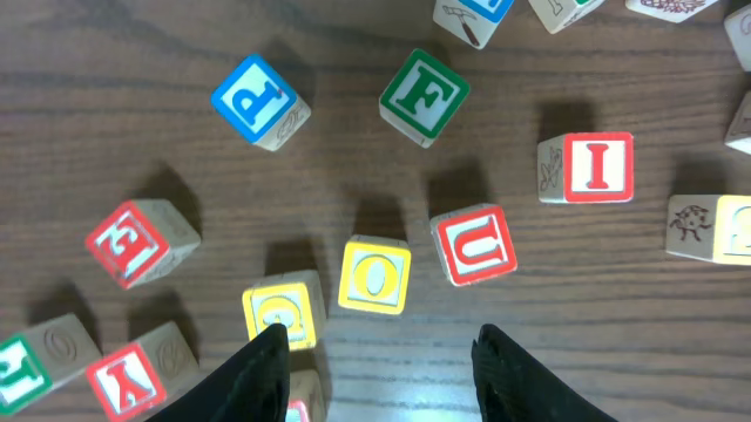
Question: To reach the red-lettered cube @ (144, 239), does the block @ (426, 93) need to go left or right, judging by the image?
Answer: Left.

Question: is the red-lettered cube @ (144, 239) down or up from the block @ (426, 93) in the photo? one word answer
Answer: Down.

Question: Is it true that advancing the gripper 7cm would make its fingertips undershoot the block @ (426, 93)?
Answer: Yes.

